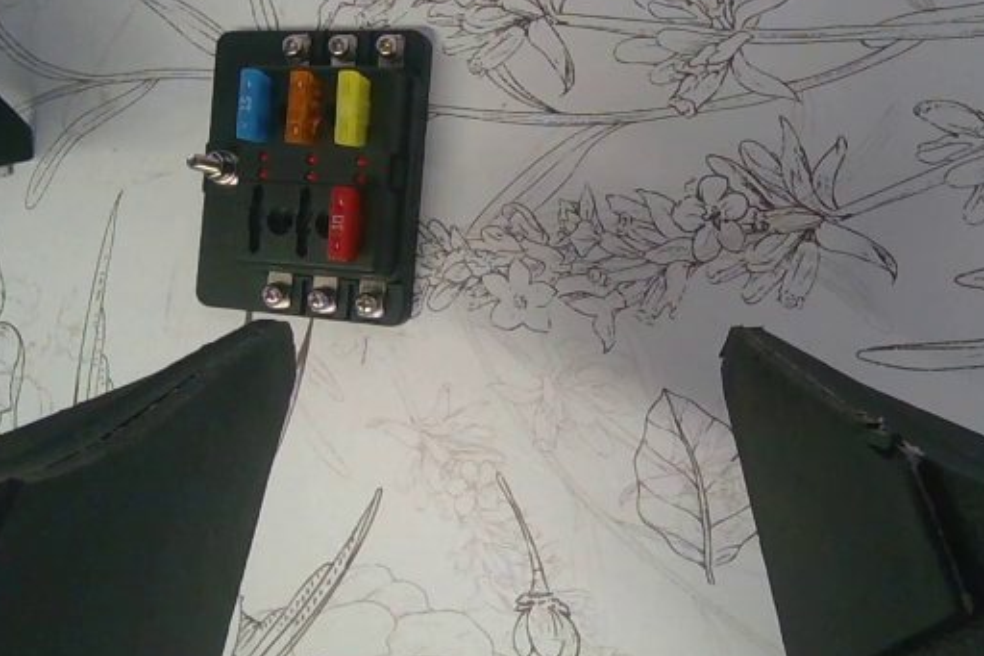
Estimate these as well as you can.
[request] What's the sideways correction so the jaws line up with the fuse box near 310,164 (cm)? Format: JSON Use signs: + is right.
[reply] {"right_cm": -5.2}
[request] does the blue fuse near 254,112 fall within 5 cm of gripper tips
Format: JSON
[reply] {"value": false}
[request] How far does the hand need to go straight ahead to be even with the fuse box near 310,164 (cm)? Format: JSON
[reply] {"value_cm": 6.9}
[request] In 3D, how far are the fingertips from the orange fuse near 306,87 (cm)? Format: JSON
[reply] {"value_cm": 9.4}
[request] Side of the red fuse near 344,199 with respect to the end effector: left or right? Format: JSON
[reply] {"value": "left"}
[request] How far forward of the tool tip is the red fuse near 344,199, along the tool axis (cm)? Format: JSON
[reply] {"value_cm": 5.3}
